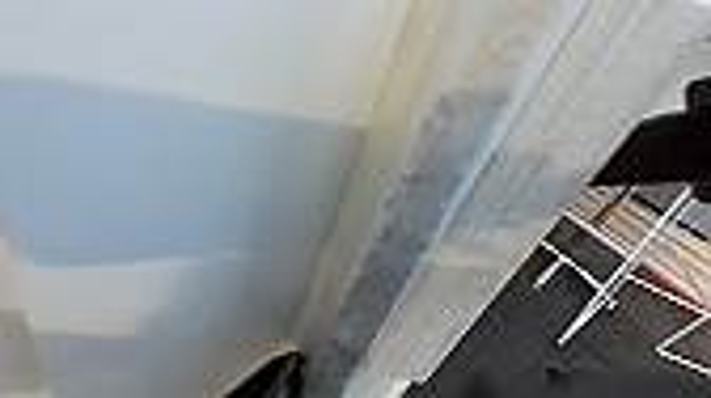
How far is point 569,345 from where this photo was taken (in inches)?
61.67
